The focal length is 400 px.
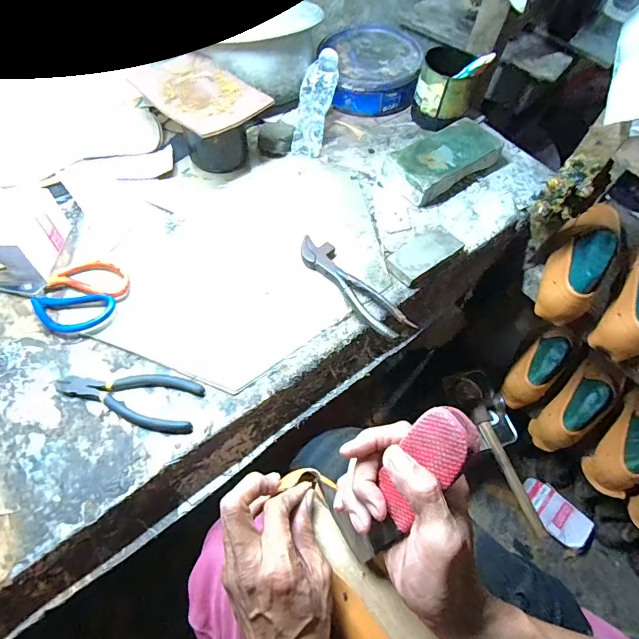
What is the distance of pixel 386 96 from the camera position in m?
0.684

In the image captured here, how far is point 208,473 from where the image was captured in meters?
0.437

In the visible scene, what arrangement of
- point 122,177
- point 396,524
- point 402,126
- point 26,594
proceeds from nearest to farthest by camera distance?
point 396,524
point 26,594
point 122,177
point 402,126

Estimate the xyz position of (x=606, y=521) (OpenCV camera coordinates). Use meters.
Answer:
(0.623, 0.440, 0.861)

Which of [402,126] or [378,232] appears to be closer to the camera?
[378,232]

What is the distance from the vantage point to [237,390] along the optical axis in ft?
1.433

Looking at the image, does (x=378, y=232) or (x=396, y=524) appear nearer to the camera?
(x=396, y=524)

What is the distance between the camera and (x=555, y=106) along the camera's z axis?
1.079 meters

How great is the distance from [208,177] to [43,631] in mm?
876

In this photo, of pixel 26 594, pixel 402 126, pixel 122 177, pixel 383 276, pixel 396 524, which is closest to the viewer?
pixel 396 524

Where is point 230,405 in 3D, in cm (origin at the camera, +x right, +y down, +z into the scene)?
(-9.6, 9.3, 42.8)

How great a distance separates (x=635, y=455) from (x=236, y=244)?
29.90 inches

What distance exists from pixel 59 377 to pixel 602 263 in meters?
0.704

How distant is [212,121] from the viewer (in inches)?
20.96

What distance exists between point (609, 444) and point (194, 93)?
906 mm

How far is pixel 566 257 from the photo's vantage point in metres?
0.622

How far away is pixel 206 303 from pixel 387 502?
31.7 centimetres

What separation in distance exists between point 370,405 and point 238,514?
0.759 metres

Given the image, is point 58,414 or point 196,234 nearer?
point 58,414

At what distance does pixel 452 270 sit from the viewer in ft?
1.818

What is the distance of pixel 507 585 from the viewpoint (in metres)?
0.384

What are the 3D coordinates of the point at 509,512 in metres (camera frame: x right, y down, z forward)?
(0.431, 0.438, 0.896)

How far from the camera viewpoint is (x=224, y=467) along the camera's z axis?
17.41 inches
